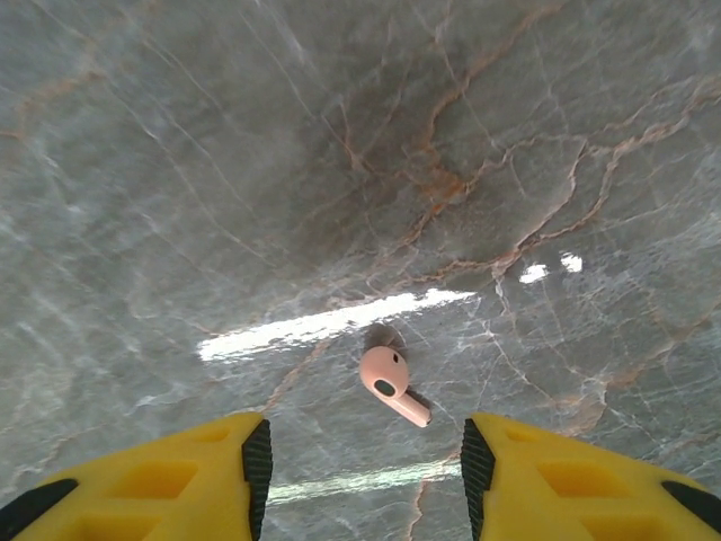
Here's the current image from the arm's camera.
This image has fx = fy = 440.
What's the depth to the loose pink earbud at pixel (392, 386)? (Unit: centimetres) Number only. 12.2
please estimate depth for pixel (325, 157)
(Unit: centimetres) Number only. 11.4
Could you figure out which of pixel (647, 445) and pixel (657, 224) is farther away? pixel (647, 445)
Please identify which of pixel (388, 178) and pixel (399, 428) is nearest the camera. pixel (388, 178)
how far away is pixel (521, 120) from the camera in this shot
(Unit: centimetres) Number only. 10.7
What depth does the camera see pixel (329, 191) at? (Unit: centimetres) Number only. 11.8
